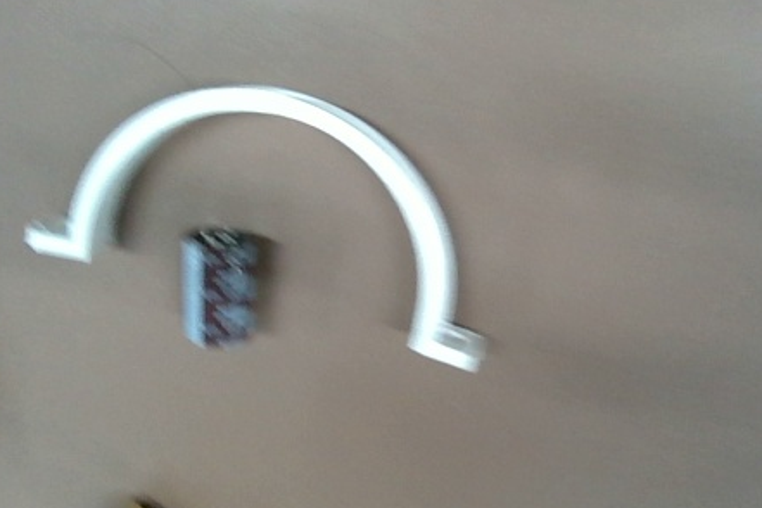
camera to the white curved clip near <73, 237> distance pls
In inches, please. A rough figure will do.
11

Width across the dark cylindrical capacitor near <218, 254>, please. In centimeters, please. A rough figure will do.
3

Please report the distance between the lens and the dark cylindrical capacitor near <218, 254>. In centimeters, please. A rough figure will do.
29

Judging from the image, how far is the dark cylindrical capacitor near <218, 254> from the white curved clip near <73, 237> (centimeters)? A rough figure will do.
6

